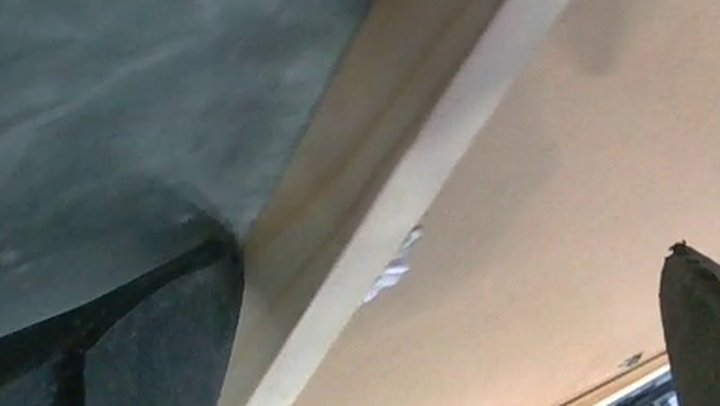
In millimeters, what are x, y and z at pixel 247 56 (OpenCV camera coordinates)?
(-16, -21, 120)

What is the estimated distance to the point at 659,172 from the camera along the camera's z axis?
0.233m

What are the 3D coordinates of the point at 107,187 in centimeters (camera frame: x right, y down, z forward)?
(-3.7, -0.3, 12.6)

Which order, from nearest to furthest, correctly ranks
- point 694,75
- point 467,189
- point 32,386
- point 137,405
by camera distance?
point 32,386, point 137,405, point 467,189, point 694,75

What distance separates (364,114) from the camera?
0.129 meters

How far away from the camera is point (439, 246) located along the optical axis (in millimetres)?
189

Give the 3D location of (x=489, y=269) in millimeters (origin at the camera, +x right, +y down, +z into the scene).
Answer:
(36, 18, 218)

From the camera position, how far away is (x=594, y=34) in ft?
0.500

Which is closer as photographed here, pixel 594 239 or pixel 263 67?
pixel 263 67

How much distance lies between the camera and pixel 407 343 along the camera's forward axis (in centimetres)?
22.6

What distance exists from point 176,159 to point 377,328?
93mm

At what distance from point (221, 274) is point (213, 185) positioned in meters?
0.015

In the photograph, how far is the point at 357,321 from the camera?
0.646 feet

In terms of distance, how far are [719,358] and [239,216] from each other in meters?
0.086

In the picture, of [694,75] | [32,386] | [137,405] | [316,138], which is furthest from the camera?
[694,75]

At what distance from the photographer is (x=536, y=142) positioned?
17.5 cm

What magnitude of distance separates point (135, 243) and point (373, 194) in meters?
0.041

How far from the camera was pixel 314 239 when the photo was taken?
142 mm

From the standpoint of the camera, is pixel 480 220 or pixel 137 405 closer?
pixel 137 405

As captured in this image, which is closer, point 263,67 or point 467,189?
point 263,67

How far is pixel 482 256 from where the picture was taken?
0.207 meters

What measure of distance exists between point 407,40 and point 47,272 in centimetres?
6.7

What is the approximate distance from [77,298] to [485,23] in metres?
0.084
